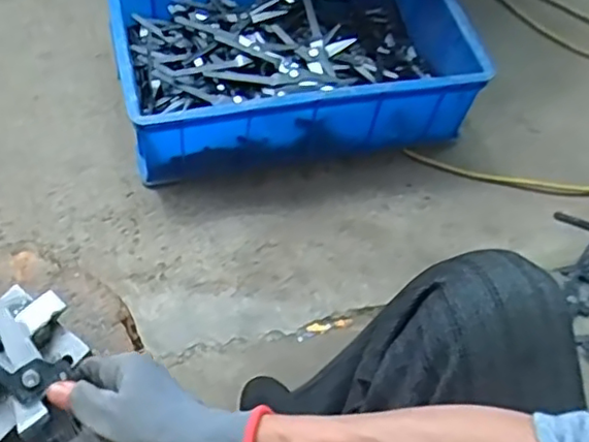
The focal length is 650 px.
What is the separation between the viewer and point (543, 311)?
0.397 metres

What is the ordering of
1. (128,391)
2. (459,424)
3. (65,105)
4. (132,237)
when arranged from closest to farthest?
1. (459,424)
2. (128,391)
3. (132,237)
4. (65,105)

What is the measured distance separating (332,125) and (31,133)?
1.529 ft

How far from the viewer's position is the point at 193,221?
0.929 meters

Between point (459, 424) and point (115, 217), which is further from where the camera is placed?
point (115, 217)

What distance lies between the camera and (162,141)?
897 millimetres

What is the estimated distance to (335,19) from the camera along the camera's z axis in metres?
1.070

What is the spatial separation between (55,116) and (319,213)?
444 mm

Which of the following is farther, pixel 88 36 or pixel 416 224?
pixel 88 36

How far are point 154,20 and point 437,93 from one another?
0.455 m

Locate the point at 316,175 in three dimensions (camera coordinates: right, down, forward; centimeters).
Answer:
(3.2, -7.0, 100.9)

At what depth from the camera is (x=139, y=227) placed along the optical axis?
91.1 centimetres

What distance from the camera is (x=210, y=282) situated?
878 millimetres

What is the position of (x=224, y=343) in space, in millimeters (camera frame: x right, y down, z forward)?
(-91, 158, 842)

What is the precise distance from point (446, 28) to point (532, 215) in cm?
31.2

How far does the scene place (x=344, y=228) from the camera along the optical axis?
966 mm

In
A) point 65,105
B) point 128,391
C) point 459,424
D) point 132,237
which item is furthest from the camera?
point 65,105

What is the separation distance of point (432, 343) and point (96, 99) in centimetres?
79.0

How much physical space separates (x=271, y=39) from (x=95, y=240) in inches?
15.94

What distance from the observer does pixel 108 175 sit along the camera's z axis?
952 mm

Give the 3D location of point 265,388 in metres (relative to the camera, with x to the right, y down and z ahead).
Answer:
(-0.035, 0.200, 0.781)

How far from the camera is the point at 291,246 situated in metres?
0.930
